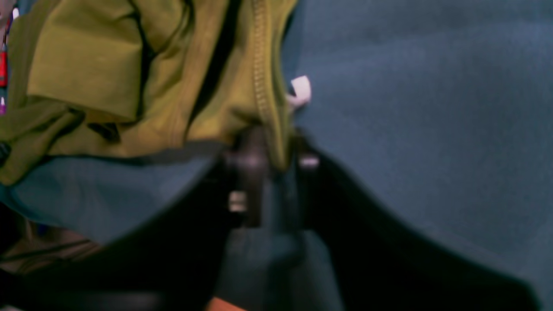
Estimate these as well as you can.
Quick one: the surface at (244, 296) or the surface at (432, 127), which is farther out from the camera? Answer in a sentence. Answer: My answer is the surface at (244, 296).
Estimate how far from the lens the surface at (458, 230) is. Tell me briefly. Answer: 10.1 cm from the camera.
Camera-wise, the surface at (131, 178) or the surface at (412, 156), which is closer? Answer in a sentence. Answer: The surface at (412, 156) is nearer the lens.
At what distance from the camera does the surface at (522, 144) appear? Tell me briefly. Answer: 9.1 cm, roughly.
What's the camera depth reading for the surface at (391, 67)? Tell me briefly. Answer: Maybe 11.2 cm.
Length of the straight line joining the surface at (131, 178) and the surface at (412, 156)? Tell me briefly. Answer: About 19.6 cm.
